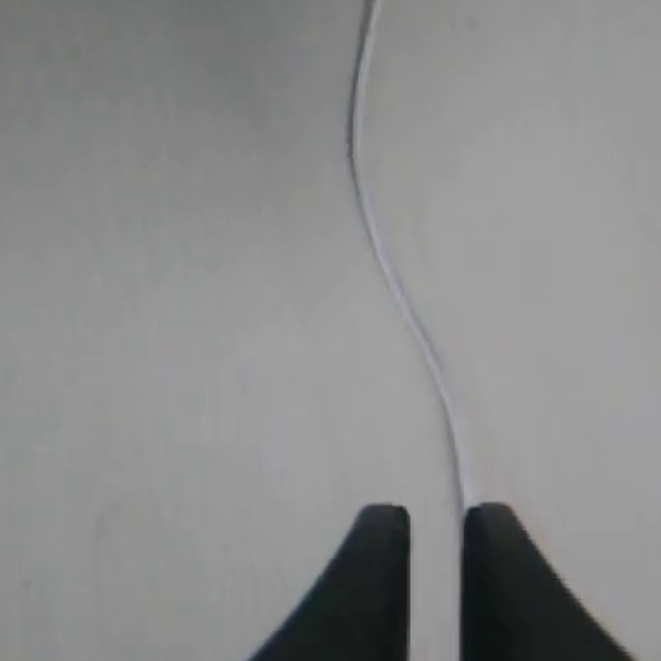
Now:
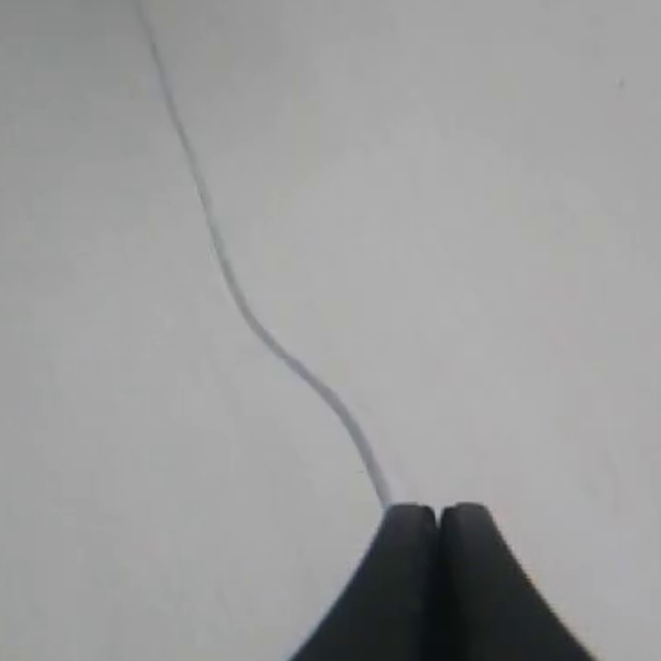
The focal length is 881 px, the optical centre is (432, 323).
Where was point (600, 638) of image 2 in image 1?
[659, 655]
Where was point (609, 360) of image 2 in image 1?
out of view
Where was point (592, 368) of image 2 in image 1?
out of view
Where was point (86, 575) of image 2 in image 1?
[78, 453]
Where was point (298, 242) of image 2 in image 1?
[404, 115]
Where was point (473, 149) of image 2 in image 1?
[629, 53]
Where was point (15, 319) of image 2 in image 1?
[50, 127]
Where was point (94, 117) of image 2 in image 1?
out of view
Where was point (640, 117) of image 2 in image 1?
out of view
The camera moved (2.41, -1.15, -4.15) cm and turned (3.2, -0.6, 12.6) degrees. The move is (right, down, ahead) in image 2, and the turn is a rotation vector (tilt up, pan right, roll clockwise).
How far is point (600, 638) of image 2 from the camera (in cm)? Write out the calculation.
Same point in image 1: (659, 655)
Lens distortion: small
With the camera's turn undone = (659, 655) rotated by (-3.2, 0.6, -12.6) degrees = (748, 653)
Shift in x = 748 - 600 = 148 px
Pixels from centre = 748 - 432 = 316 px
Depth = (focal length * move right - pixels from centre * move ahead) / shift = (881 * 2.41 - 316 * (-4.15)) / 148 = (2123.21 - (-1311.4)) / 148 = 3434.61 / 148 = 23.2 cm
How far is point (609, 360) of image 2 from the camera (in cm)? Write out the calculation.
Same point in image 1: out of view, so can't triangulate
Depth by eye ≈ 25.3 cm
